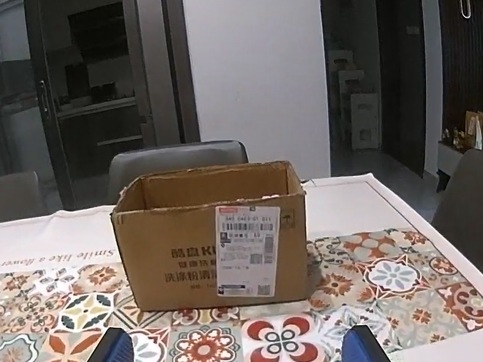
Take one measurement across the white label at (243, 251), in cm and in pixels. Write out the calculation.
True span ≈ 7.3 cm
Edge pixels: (217, 251), (277, 251)
Span in the image = 277 − 217 = 60 px
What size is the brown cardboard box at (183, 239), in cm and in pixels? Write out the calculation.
True span ≈ 22.9 cm
Edge pixels: (117, 244), (305, 230)
Span in the image = √((305 − 117)² + (244 − 230)²) = 189 px
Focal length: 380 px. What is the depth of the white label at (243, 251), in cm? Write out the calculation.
Distance from the camera = focal length × true span ÷ span in the image = 380 × 7.3 ÷ 60 = 46.2 cm
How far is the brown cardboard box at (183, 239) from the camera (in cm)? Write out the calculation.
Distance from the camera = focal length × true span ÷ span in the image = 380 × 22.9 ÷ 189 = 46.0 cm
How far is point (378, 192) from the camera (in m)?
0.80
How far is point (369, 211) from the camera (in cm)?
71.3
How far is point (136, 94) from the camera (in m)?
1.79
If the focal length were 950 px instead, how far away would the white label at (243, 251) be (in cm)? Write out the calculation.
Distance from the camera = focal length × true span ÷ span in the image = 950 × 7.3 ÷ 60 = 115.6 cm
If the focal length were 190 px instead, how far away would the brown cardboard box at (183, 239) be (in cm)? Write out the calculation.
Distance from the camera = focal length × true span ÷ span in the image = 190 × 22.9 ÷ 189 = 23.0 cm
